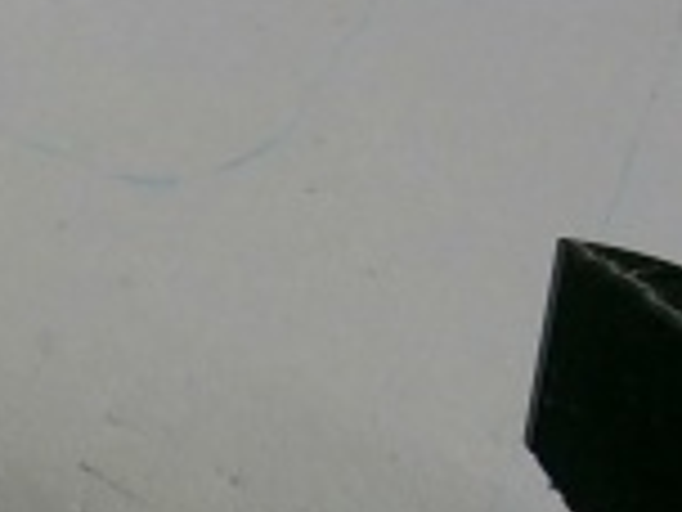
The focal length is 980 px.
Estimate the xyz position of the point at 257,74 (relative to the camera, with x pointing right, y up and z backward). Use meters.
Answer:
(-0.020, 0.043, -0.238)

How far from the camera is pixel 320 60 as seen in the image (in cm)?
24.6

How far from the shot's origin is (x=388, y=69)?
247mm

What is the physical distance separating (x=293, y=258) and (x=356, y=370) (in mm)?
29

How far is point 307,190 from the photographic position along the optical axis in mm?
214

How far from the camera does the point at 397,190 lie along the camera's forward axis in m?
0.22

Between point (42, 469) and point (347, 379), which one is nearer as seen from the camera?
point (42, 469)

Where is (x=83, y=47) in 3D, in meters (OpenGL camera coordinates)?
(-0.062, 0.050, -0.234)

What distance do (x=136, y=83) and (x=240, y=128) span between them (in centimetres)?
2.7

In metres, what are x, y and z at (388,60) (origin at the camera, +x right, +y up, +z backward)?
(0.010, 0.047, -0.250)

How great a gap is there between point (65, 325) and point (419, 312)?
2.71 inches

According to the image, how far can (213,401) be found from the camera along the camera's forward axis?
0.571 ft

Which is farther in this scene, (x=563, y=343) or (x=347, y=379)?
(x=347, y=379)

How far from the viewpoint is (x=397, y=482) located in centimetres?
17.1

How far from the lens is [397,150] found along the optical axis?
0.749ft

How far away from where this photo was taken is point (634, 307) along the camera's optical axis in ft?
0.33

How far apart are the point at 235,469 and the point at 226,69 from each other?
0.356ft

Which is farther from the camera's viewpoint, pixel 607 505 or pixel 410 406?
pixel 410 406

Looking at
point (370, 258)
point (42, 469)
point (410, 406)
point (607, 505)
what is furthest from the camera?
point (370, 258)

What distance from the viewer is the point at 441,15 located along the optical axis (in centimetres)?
26.6

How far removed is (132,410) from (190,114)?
81 millimetres

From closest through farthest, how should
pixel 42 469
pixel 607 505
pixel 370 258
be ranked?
pixel 607 505, pixel 42 469, pixel 370 258
